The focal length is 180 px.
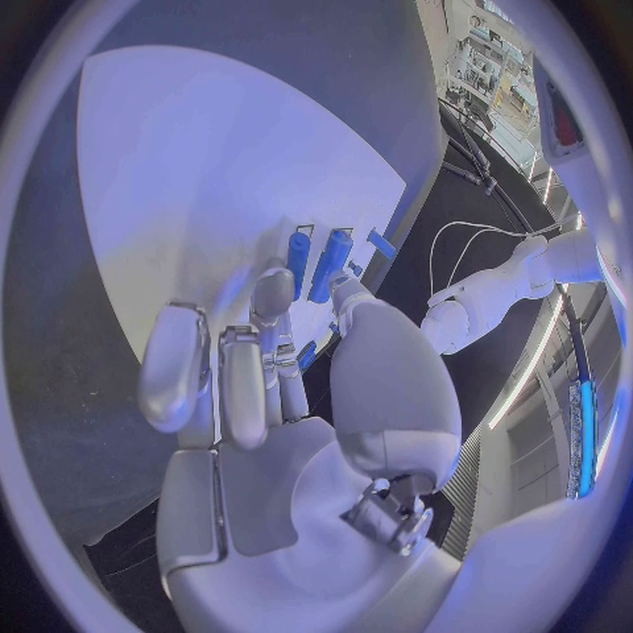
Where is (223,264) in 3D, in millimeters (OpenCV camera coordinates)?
(-52, -25, 98)

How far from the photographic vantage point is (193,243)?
0.250 ft

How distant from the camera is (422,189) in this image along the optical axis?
0.401 m

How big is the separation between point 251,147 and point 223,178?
19 mm

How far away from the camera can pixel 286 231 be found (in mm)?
123

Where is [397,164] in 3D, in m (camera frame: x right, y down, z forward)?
(0.123, -0.171, 0.198)

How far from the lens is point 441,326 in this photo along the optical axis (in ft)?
0.994

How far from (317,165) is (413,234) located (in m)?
0.694

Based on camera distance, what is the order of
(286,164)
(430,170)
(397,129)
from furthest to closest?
(430,170) > (397,129) > (286,164)

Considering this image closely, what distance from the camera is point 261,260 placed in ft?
0.398

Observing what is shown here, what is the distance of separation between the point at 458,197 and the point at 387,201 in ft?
1.827

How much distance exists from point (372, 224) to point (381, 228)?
0.058 meters

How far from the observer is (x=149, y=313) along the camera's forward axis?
0.238 feet

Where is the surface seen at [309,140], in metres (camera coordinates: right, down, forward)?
(-0.001, -0.088, 0.092)

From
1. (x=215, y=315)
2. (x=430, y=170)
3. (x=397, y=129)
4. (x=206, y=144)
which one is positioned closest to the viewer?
(x=206, y=144)

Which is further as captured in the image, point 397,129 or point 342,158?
point 397,129

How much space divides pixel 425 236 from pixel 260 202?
73.8cm

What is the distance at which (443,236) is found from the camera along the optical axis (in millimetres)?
566

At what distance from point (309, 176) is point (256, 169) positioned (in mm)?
43

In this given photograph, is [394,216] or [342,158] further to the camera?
[394,216]

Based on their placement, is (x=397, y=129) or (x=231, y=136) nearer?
(x=231, y=136)

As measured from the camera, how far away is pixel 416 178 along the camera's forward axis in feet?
0.991

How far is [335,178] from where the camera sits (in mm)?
129
